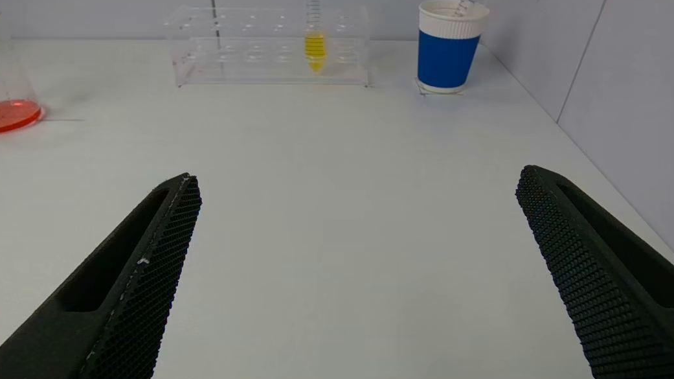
Question: Which is closer to the camera if you compare the surface at (183, 356) and the surface at (22, 267)?
Answer: The surface at (183, 356).

Question: I'd like to know which is nearer the camera: the surface at (492, 22) or the surface at (372, 347).
Answer: The surface at (372, 347).

Question: What depth does the camera see the surface at (549, 181) at?
Answer: 11.3 centimeters.

Question: How far apart are the surface at (218, 369) and the surface at (183, 356) in real space, point to point?
Answer: 2.2 centimeters.

Question: I want to know how far the surface at (218, 369) is from the camera.
Answer: 22.4 centimeters.

Question: So how far away from us is the surface at (449, 260) in this picture?
Answer: 29.5 centimeters.

Question: what's the real distance the surface at (372, 347) to the surface at (549, 181)
Answer: 15.9 centimeters.

